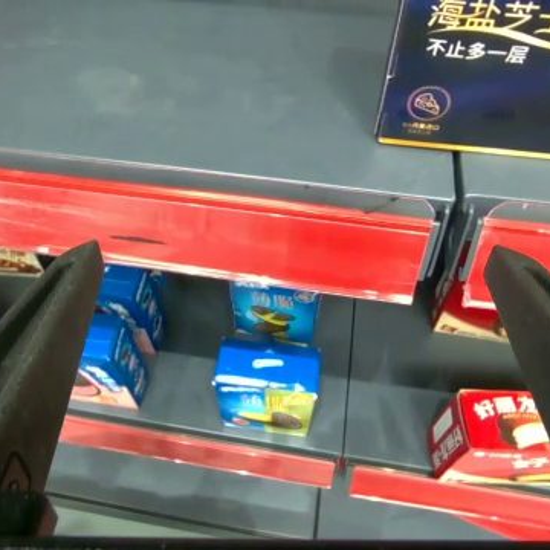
To grasp the blue box @ [266, 381], the gripper must open about 9.7 centimeters.
Along the camera's viewing axis, the blue box @ [266, 381] is 47.0 centimeters out.
